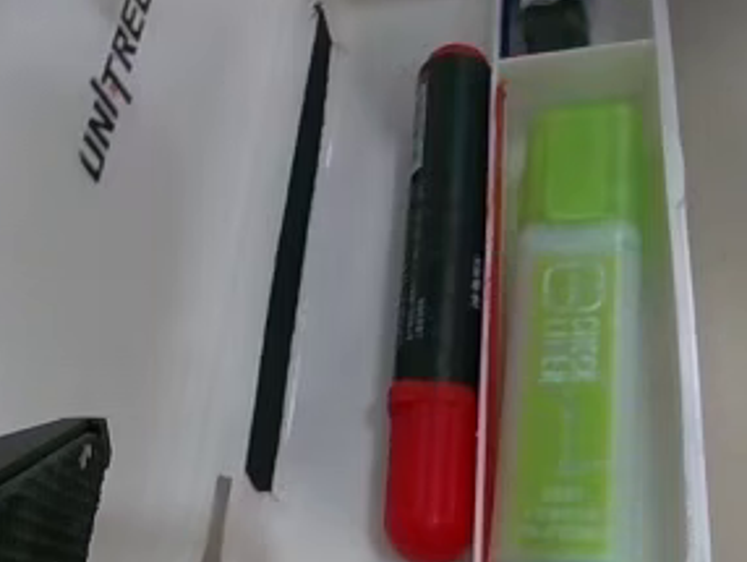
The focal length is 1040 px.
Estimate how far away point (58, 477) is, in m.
0.090
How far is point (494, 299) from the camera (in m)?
0.214
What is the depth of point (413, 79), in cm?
26.8
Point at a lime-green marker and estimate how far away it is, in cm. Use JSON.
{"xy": [573, 362], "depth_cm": 19.7}
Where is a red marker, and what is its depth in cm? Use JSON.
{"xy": [440, 299], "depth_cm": 20.9}
